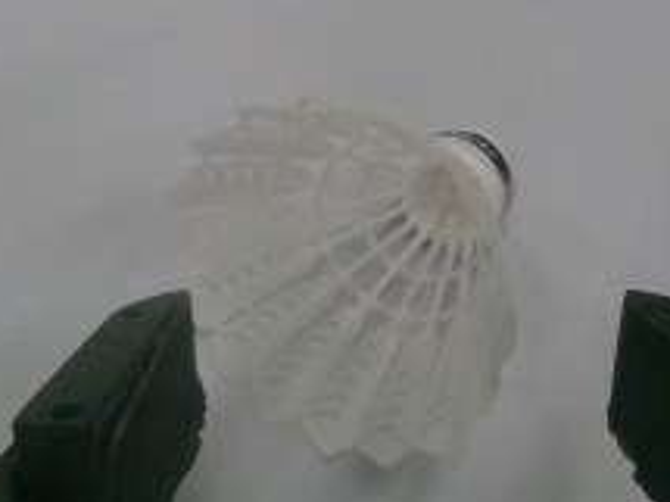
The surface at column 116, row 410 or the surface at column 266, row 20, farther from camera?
The surface at column 266, row 20
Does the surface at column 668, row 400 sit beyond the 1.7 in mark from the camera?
Yes
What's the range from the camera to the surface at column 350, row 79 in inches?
Roughly 7.6 in
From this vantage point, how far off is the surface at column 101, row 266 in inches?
Roughly 5.4 in
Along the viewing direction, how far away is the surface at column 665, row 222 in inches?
Roughly 7.7 in
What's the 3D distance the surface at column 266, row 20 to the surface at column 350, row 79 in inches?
Roughly 1.2 in
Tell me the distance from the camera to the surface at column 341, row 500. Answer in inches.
Roughly 4.9 in
